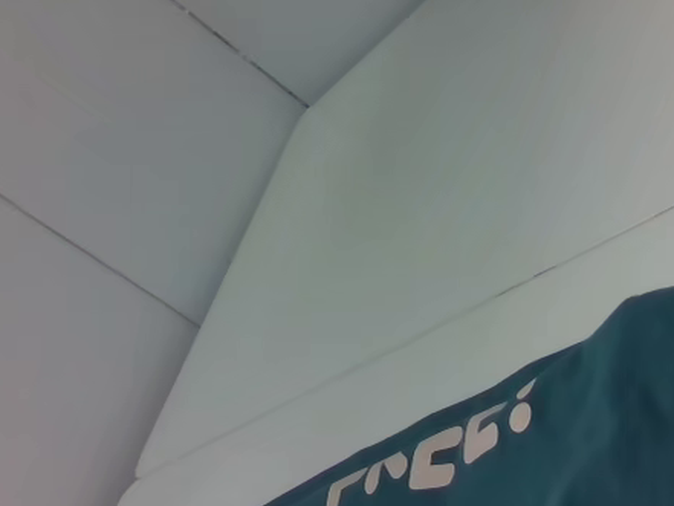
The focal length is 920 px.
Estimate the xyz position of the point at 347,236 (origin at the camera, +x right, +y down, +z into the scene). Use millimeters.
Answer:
(10, -15, 845)

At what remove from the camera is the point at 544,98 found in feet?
2.179

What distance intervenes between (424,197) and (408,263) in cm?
7.6

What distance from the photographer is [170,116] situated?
117.7cm

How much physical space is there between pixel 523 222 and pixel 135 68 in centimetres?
72.6

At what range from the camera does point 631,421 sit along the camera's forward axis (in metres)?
0.376

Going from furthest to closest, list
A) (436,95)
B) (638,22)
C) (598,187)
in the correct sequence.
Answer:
1. (436,95)
2. (638,22)
3. (598,187)

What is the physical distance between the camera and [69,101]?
1.104m

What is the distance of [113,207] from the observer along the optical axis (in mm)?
1097

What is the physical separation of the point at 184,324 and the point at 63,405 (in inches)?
6.99

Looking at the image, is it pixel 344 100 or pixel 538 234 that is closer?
pixel 538 234

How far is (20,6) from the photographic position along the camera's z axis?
1.097 m

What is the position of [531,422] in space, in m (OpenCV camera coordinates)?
(0.090, 0.079, 0.436)

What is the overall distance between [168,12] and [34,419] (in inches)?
21.82

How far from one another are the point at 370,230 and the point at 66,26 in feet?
1.791

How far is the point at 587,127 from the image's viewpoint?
58.4 centimetres

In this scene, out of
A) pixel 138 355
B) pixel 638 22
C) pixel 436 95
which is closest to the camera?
pixel 638 22

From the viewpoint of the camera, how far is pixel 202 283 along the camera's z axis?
113.3 centimetres

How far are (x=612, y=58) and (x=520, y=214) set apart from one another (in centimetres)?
12.5

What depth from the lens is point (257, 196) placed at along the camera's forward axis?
1.222m

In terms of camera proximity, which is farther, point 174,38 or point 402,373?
point 174,38

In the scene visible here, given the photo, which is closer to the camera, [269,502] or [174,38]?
[269,502]

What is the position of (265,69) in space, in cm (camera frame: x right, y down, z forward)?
(-9.8, -25.1, 126.3)
